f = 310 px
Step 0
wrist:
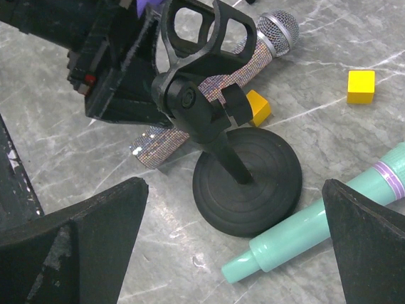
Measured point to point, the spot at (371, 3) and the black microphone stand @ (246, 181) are 261 mm apart.
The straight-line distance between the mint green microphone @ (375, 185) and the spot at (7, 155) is 463 mm.
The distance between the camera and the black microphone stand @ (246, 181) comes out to 300 mm.
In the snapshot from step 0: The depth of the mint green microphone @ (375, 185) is 246 mm.
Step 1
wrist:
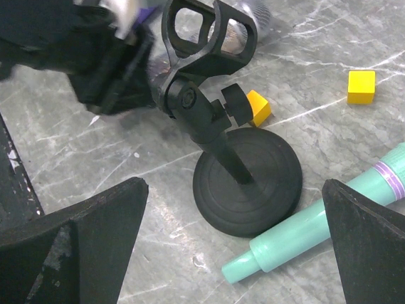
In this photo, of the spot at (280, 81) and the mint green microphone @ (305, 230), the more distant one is the spot at (280, 81).
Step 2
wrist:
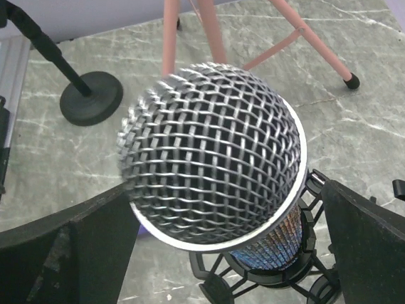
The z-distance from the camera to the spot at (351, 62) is 487 mm.
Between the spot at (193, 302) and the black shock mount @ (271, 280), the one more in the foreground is the black shock mount @ (271, 280).
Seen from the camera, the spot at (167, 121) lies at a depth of 89 mm.
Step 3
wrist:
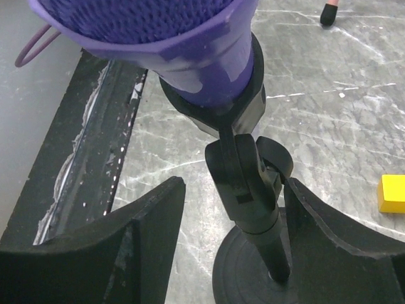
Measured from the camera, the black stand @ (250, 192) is 115 mm away.
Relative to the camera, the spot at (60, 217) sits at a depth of 353 mm.
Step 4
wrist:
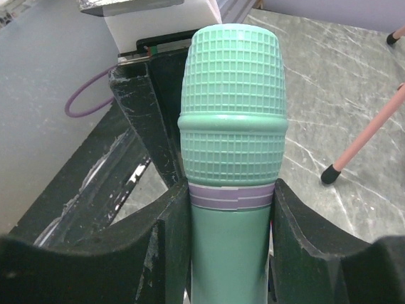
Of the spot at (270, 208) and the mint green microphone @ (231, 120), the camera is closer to the mint green microphone @ (231, 120).
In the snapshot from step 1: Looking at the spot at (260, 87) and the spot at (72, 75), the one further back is the spot at (260, 87).
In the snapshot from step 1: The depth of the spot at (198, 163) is 335 mm.
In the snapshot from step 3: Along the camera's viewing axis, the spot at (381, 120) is 302 mm out.
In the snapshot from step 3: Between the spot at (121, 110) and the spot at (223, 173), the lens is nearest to the spot at (223, 173).
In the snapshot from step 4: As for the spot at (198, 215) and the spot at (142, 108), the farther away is the spot at (142, 108).
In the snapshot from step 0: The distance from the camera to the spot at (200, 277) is 311 mm.
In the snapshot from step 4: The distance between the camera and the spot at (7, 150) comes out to 533 mm.
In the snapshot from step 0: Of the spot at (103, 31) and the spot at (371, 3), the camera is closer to the spot at (103, 31).
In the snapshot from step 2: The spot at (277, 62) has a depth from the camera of 521 mm.
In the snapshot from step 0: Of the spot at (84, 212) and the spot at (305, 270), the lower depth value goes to the spot at (84, 212).
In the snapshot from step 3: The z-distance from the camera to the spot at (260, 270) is 253 mm.
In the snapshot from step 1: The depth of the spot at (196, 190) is 326 mm.
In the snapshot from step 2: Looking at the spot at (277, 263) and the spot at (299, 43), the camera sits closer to the spot at (277, 263).
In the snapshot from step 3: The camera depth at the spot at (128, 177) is 359 mm.
